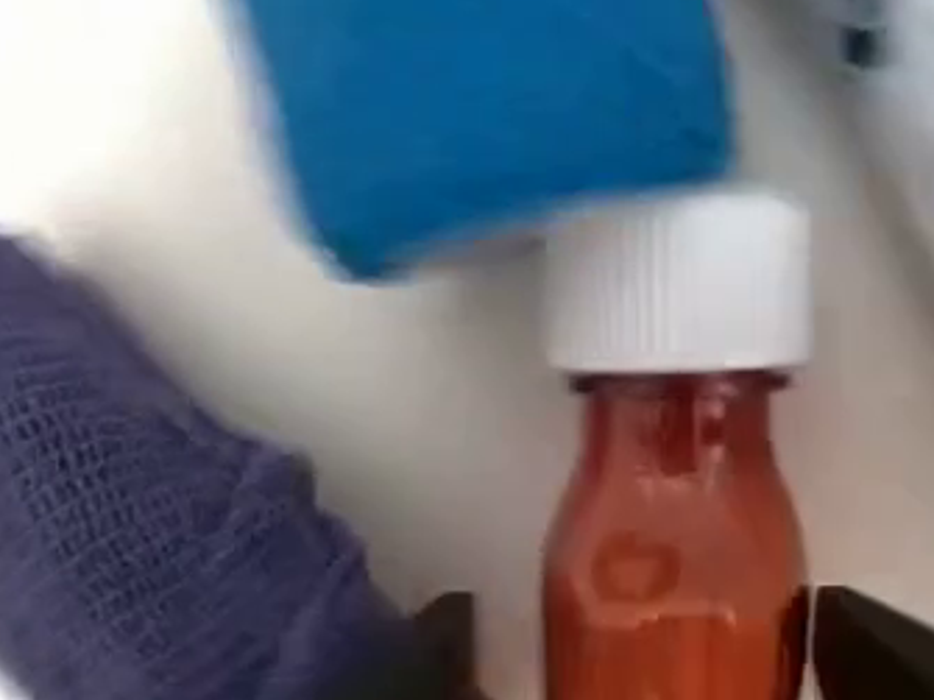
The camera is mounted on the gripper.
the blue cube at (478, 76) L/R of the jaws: Left
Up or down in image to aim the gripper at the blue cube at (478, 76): Up
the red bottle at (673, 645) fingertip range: 1.9cm
